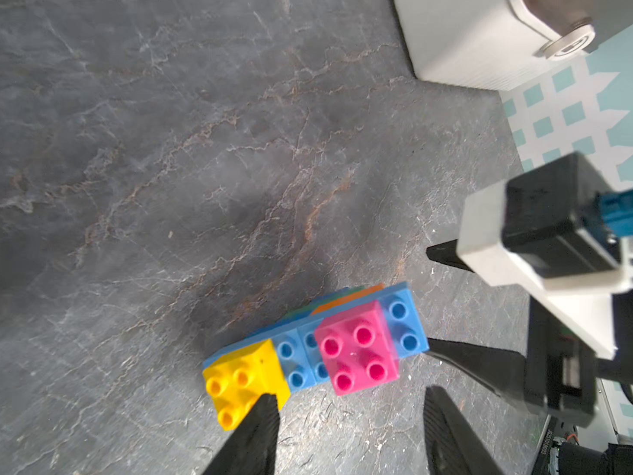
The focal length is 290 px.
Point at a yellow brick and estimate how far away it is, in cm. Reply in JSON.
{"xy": [239, 382], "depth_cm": 14.2}
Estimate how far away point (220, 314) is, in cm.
19.2
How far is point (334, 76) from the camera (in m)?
0.291
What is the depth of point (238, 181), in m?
0.213
